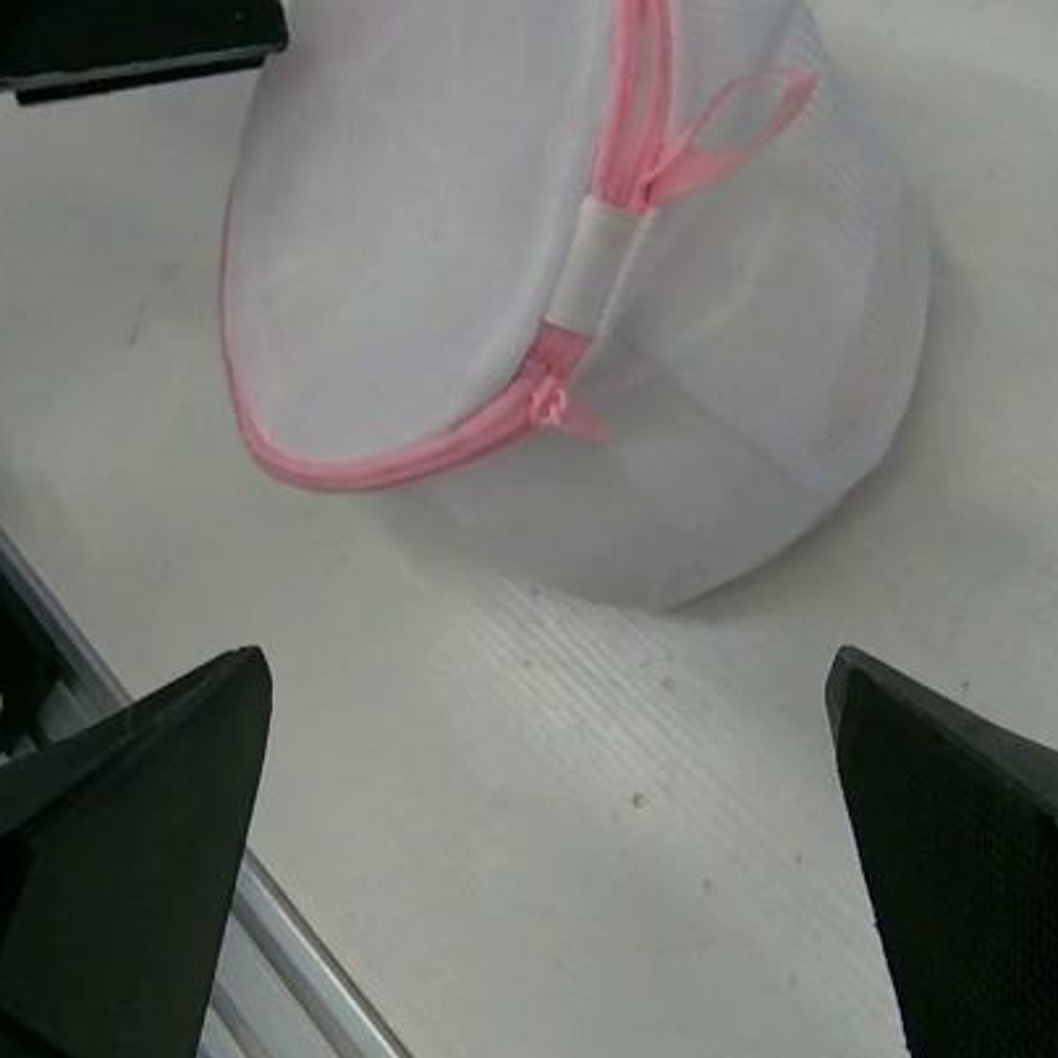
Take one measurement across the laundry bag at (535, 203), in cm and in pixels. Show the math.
True size ≈ 19.4 cm
Edge pixels: (255, 94), (919, 353)
Apparent size = √((919 - 255)² + (353 - 94)²) = 713 px
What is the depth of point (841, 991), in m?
0.274
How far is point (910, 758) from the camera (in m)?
0.112
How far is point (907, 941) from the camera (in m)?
0.114
